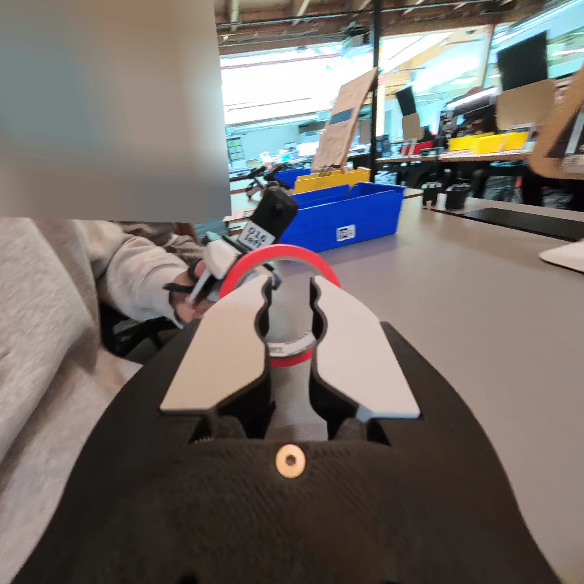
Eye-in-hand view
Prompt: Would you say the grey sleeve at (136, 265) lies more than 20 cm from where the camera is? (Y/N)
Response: Y

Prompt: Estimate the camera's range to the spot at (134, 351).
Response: 145.3 cm

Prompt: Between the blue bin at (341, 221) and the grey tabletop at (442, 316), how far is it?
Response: 30.1 cm

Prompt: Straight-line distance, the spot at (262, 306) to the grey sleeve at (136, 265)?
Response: 35.2 cm

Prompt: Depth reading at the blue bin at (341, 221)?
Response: 53.0 cm

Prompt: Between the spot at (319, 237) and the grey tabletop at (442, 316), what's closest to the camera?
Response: the grey tabletop at (442, 316)

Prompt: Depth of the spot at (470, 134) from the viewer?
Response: 223.9 cm

